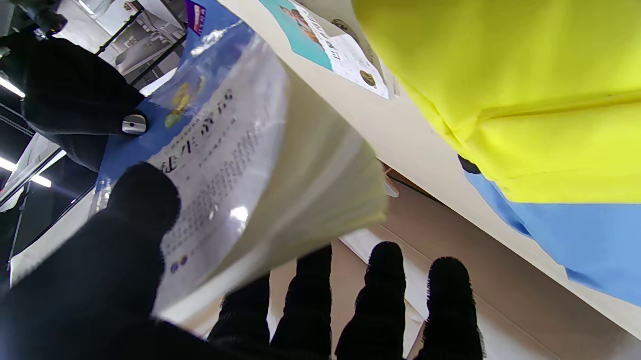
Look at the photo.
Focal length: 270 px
Check whether the distance from the camera to the point at 435,137 exceeds 0.6 m.
Answer:
No
the depth at the point at 493,164?
Answer:
Maybe 0.168 m.
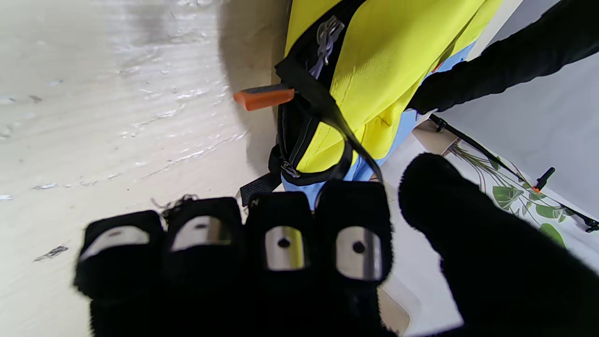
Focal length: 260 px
Check whether the distance from the camera to the point at 30,59 exceeds 0.053 m.
Answer:
Yes
the depth at the point at 522,216?
Answer:
Maybe 0.755 m.
